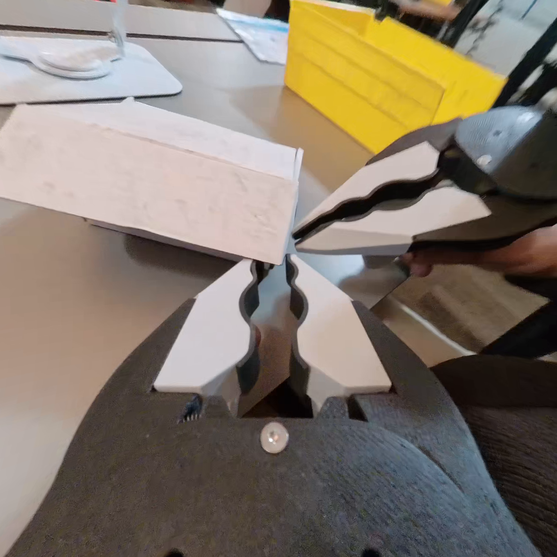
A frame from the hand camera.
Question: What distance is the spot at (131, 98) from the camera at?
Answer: ~7.4 inches

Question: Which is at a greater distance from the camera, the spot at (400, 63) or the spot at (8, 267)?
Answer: the spot at (400, 63)

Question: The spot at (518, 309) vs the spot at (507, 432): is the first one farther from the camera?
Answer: yes

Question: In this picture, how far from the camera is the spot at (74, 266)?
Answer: ~6.6 inches

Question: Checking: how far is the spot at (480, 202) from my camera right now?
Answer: ~4.9 inches

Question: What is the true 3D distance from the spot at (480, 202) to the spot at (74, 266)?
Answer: ~10.2 inches

